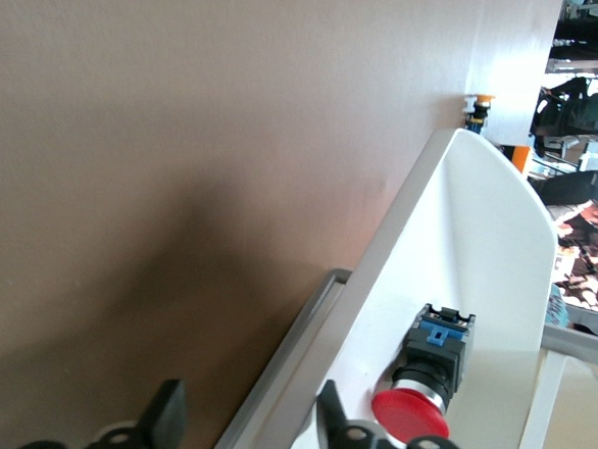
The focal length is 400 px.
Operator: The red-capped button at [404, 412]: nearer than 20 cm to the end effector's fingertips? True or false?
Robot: True.
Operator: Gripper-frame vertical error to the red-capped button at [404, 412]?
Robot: 2.1 cm down.
